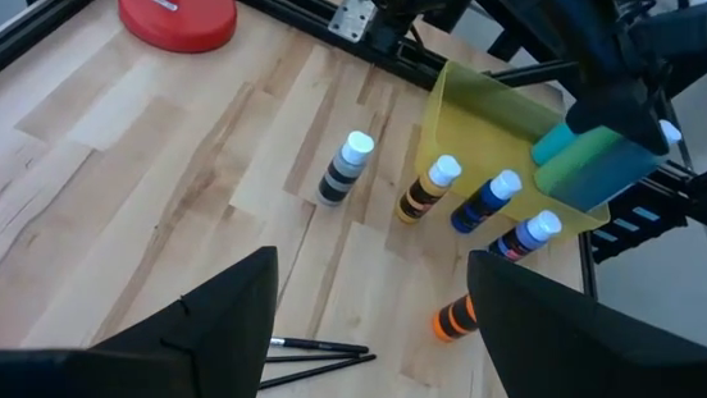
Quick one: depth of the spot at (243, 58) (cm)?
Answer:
54.4 centimetres
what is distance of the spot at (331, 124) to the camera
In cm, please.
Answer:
53.9 centimetres
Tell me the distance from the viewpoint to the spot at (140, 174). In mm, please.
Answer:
409 millimetres
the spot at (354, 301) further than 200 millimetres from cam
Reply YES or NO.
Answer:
YES
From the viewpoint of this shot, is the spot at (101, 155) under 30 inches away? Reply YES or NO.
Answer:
YES
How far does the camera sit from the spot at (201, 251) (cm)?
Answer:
39.3 centimetres
